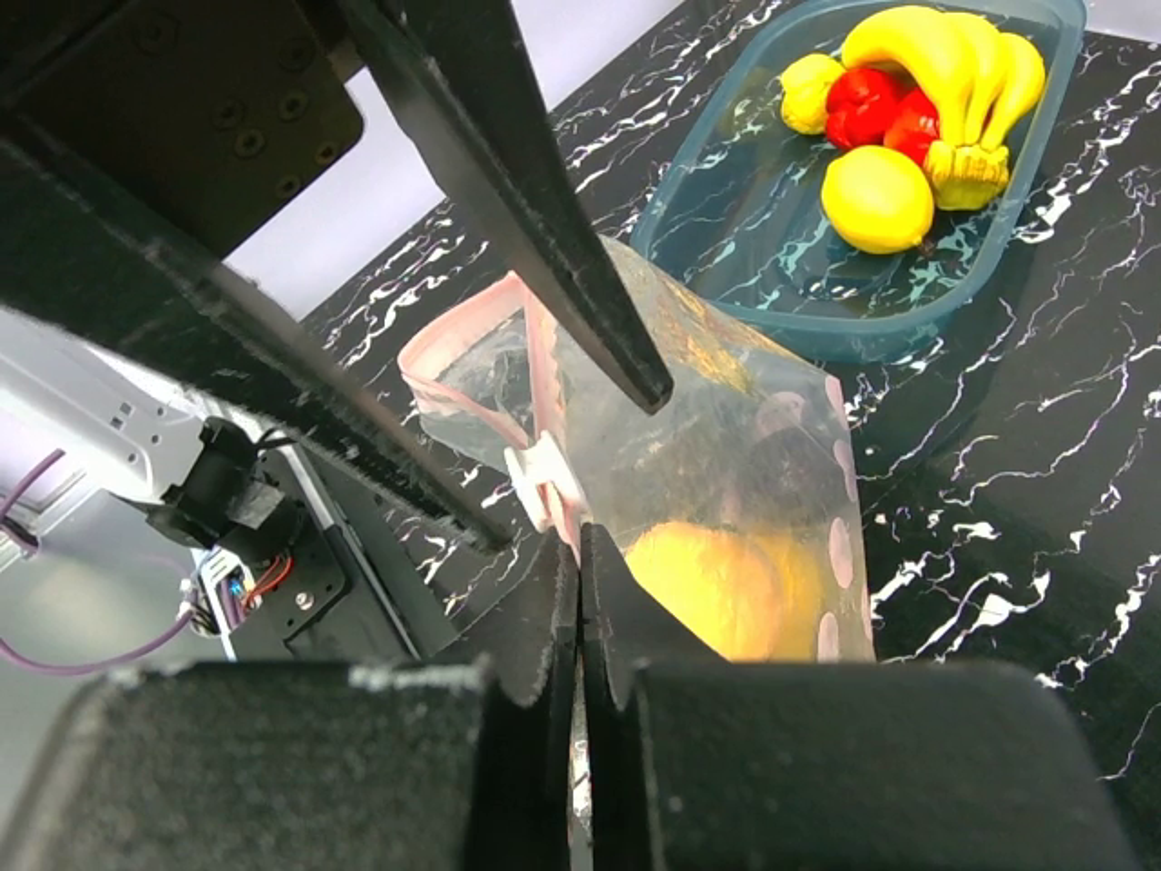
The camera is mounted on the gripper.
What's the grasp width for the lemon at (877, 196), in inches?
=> 2.9 inches
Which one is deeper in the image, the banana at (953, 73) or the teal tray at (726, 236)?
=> the teal tray
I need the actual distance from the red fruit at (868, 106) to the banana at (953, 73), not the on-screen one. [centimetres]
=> 8.0 centimetres
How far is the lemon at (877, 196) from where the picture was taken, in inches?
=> 19.3 inches
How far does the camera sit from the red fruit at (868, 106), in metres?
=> 0.547 metres
